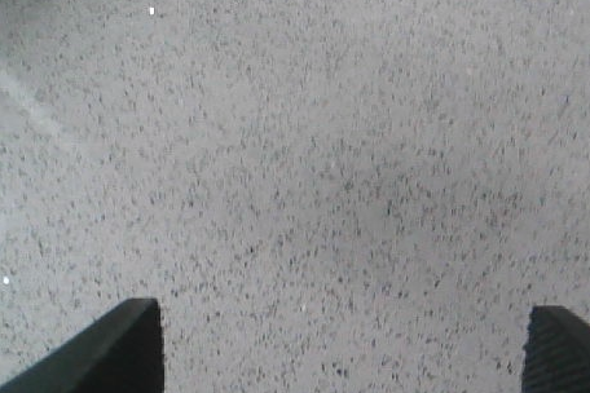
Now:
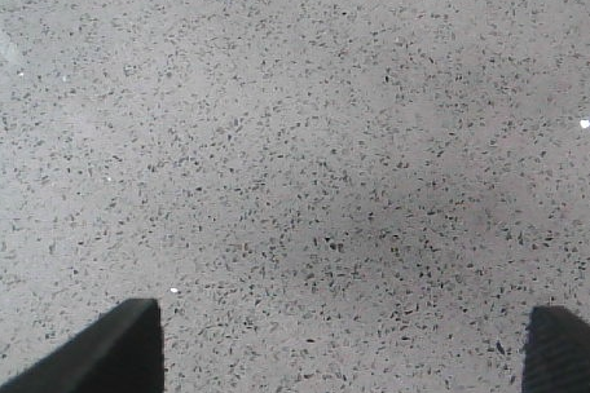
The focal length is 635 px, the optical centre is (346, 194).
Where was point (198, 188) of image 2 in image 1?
[217, 314]
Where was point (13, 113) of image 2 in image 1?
[48, 238]
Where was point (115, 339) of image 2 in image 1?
on the gripper
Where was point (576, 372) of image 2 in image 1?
on the gripper
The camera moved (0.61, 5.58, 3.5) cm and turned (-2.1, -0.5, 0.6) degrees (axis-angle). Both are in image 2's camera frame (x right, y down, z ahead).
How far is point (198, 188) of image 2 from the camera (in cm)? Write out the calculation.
In image 1: (217, 314)
Lens distortion: small
With the camera's turn undone = (217, 314) rotated by (2.1, 0.5, -0.6) degrees = (225, 291)
Parallax in y = 291 - 188 = 103 px
Pixels from centre = 291 - 194 = 97 px
Depth = (focal length · move down - pixels from centre · move ahead) / parallax = (635 · 5.58 - 97 · 3.5) / 103 = (3543.3 - 339.5) / 103 = 3203.8 / 103 = 31.1 cm
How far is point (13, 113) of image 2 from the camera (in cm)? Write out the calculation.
In image 1: (48, 238)
Lens distortion: small
With the camera's turn undone = (48, 238) rotated by (2.1, 0.5, -0.6) degrees = (56, 218)
Parallax in y = 218 - 113 = 105 px
Pixels from centre = 218 - 194 = 24 px
Depth = (focal length · move down - pixels from centre · move ahead) / parallax = (635 · 5.58 - 24 · 3.5) / 105 = (3543.3 - 84) / 105 = 3459.3 / 105 = 32.9 cm
